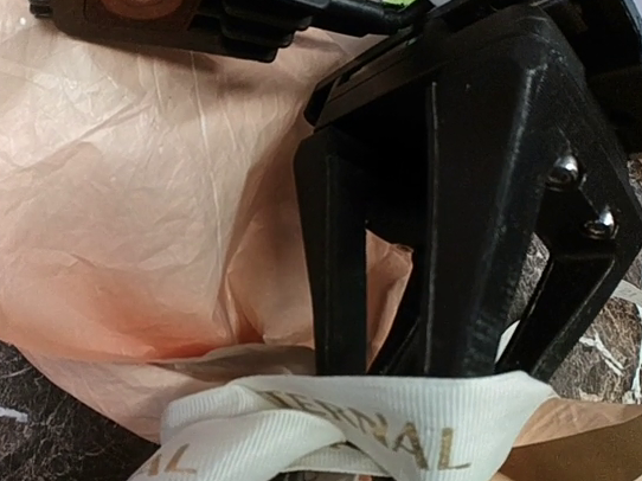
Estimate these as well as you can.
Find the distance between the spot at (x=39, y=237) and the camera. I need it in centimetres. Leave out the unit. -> 7.9
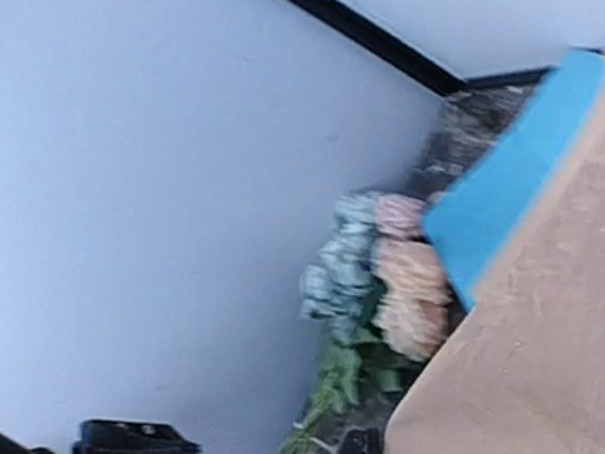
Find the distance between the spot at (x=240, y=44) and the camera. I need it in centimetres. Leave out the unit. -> 74.5
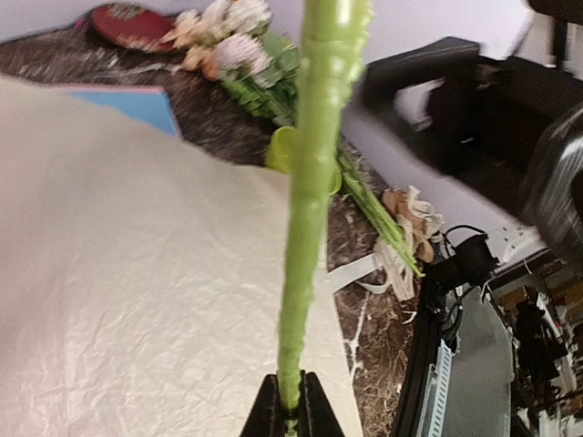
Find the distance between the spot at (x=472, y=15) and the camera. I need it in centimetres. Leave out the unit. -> 46.8
